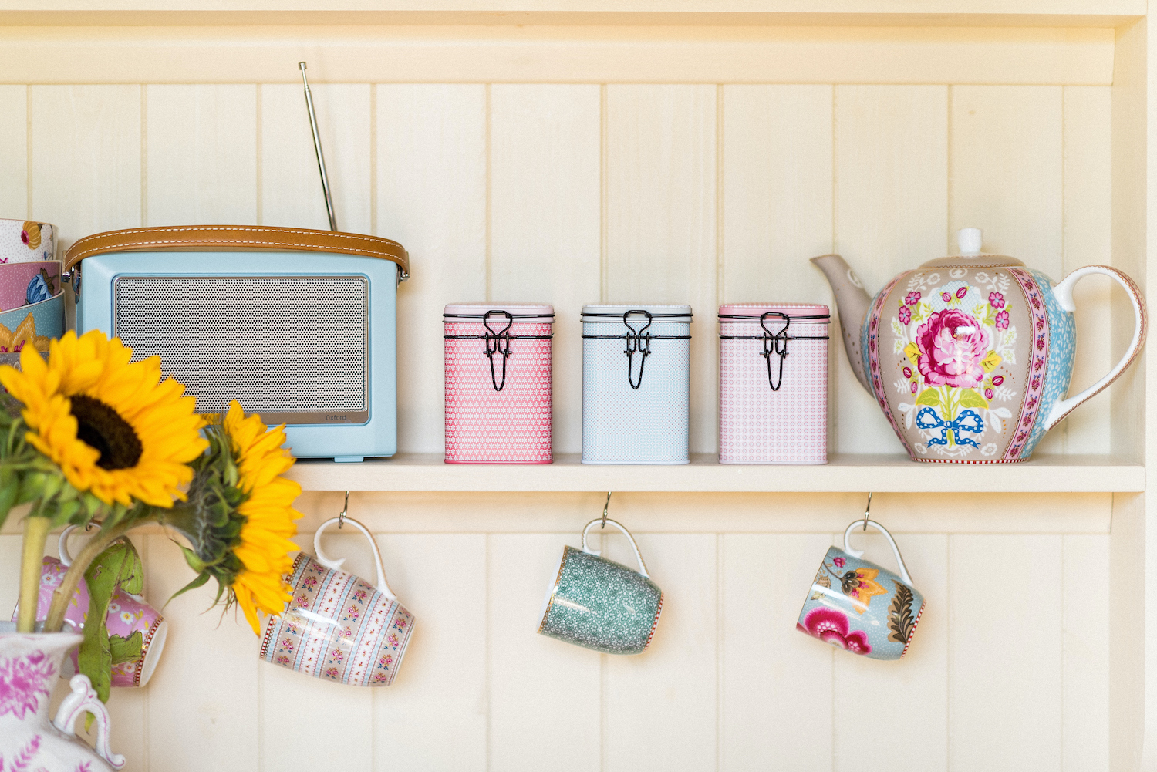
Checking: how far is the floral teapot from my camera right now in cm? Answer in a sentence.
The picture puts the floral teapot at a depth of 91.5 centimetres.
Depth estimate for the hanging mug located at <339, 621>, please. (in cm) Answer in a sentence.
From the look of it, the hanging mug located at <339, 621> is 93.4 centimetres from the camera.
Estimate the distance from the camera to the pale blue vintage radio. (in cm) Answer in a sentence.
In this image, the depth of the pale blue vintage radio is roughly 92.3 centimetres.
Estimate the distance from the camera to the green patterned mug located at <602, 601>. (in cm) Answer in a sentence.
From the look of it, the green patterned mug located at <602, 601> is 95.0 centimetres from the camera.
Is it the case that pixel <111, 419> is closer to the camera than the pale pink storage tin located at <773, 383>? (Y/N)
Y.
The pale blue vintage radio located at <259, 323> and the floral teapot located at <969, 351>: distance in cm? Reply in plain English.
Straight-line distance, the pale blue vintage radio located at <259, 323> to the floral teapot located at <969, 351>: 53.5 centimetres.
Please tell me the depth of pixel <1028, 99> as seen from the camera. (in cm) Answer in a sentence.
The camera is separated from pixel <1028, 99> by 103.1 centimetres.
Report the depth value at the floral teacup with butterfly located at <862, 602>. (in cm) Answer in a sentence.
From where the picture was taken, the floral teacup with butterfly located at <862, 602> is about 95.7 centimetres away.
